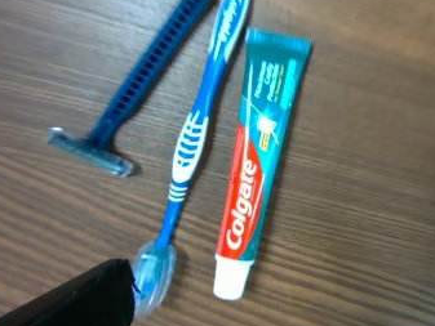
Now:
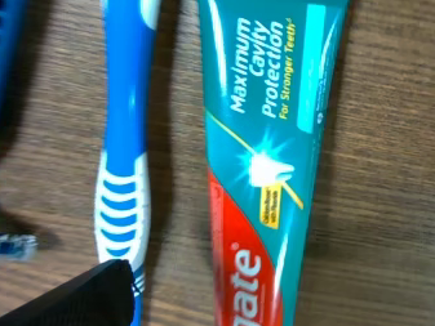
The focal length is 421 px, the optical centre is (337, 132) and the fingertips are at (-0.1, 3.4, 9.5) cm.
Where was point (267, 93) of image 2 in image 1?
[270, 91]
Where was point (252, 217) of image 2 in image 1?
[255, 144]
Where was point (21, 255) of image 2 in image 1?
[126, 169]
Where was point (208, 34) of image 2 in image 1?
[249, 66]
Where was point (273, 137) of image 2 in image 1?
[269, 109]
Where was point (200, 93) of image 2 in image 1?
[239, 92]
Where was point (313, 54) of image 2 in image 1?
[289, 78]
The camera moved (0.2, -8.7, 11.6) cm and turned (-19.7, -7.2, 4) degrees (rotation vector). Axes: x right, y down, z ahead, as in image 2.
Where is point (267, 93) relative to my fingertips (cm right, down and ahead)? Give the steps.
Same point in image 1: (270, 91)
Lens distortion: small
With the camera's turn undone = (270, 91) rotated by (19.7, 7.2, -4) degrees = (312, -62)
Parallax in y = -62 - 93 = -155 px
Pixels from centre = -62 - 132 = -194 px
Depth = (focal length * move down - pixels from centre * move ahead) / parallax = (421 * (-8.7) - (-194) * 11.6) / (-155) = (-3662.7 - (-2250.4)) / (-155) = -1412.3 / (-155) = 9.1 cm
Right of the camera = (x - centre x) * depth / focal length = (267 - 337) * 9.1 / 421 = -1.5 cm
Down from the camera = (y - centre y) * depth / focal length = (93 - 132) * 9.1 / 421 = -0.8 cm
From the fingertips = (right, down, depth) - fingertips = (-1.5, -0.8, 9.1) - (-0.1, 3.4, 9.5) = (-1.4, -4.2, -0.4) cm
Between the fingers? no
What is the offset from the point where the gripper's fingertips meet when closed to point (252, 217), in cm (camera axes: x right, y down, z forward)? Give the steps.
Same point in image 1: (255, 144)
Lens distortion: small
With the camera's turn undone = (255, 144) rotated by (19.7, 7.2, -4) degrees = (303, 0)
Parallax in y = 0 - 217 = -217 px
Pixels from centre = 0 - 132 = -132 px
Depth = (focal length * move down - pixels from centre * move ahead) / parallax = (421 * (-8.7) - (-132) * 11.6) / (-217) = (-3662.7 - (-1531.2)) / (-217) = -2131.5 / (-217) = 9.8 cm
Right of the camera = (x - centre x) * depth / focal length = (252 - 337) * 9.8 / 421 = -2.0 cm
Down from the camera = (y - centre y) * depth / focal length = (217 - 132) * 9.8 / 421 = 2.0 cm
From the fingertips = (right, down, depth) - fingertips = (-2.0, 2.0, 9.8) - (-0.1, 3.4, 9.5) = (-1.9, -1.4, 0.3) cm
Between the fingers? maybe
